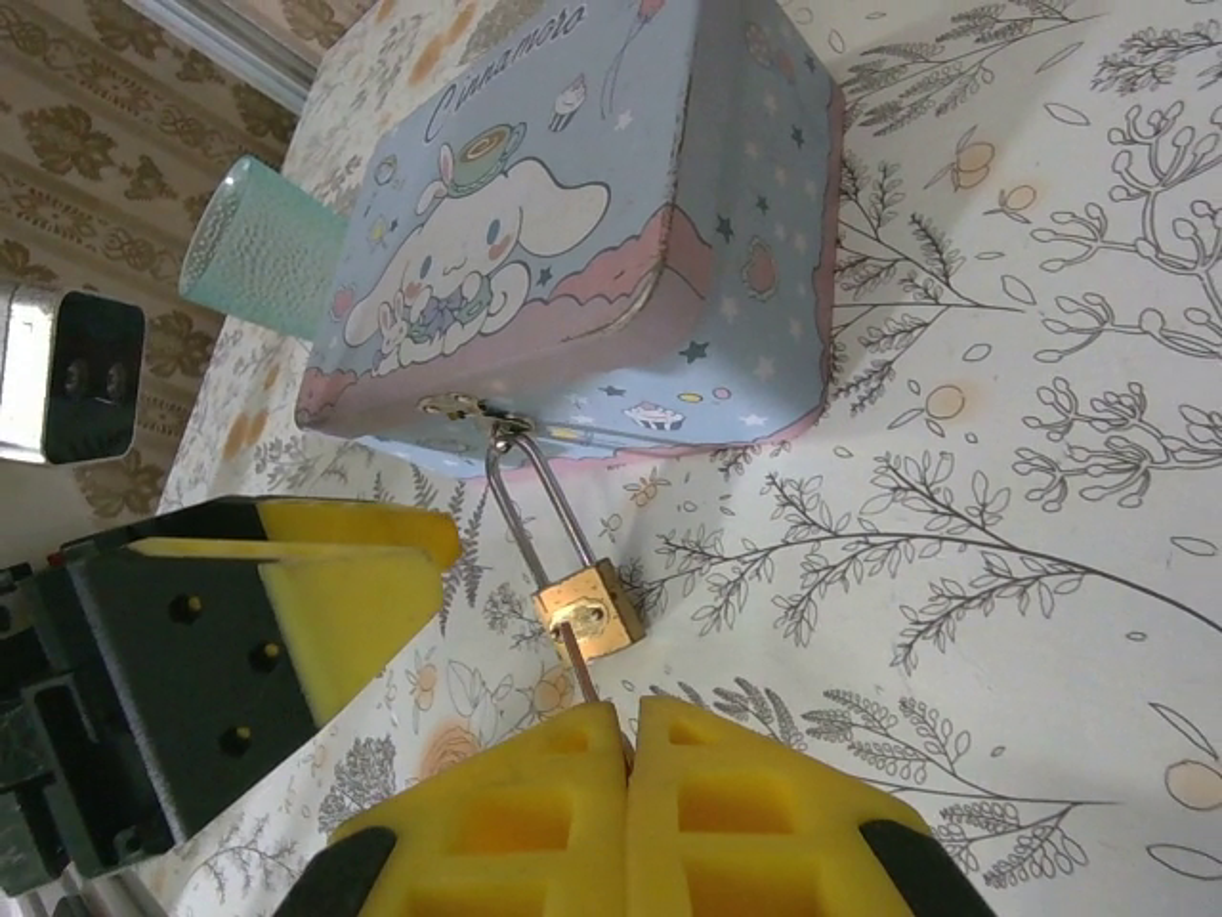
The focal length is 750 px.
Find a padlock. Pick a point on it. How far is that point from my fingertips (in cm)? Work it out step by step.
Where the fingertips would meet: at (626, 742), depth ≈ 9.3 cm
Padlock: at (592, 600), depth ≈ 21.3 cm
Ahead = object depth - fingertip depth = 21.3 - 9.3 = 12.0 cm
Right of the fingertips ≈ -0.8 cm
Down from the fingertips ≈ 0.5 cm
Total distance = √(ahead² + right² + down²) = √(12.0² + (-0.8)² + 0.5²) = 12.0 cm
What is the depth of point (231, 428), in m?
0.561
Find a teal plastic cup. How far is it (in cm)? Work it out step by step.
Location: (260, 258)
Edge pixels: (240, 318), (293, 185)
Span in the image = √((293 - 240)² + (318 - 185)²) = 143 px
Real span ≈ 7.0 cm
Depth = focal length × real span / span in the image = 750 × 7.0 / 143 = 36.7 cm
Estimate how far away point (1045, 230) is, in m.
0.176
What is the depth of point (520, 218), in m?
0.199
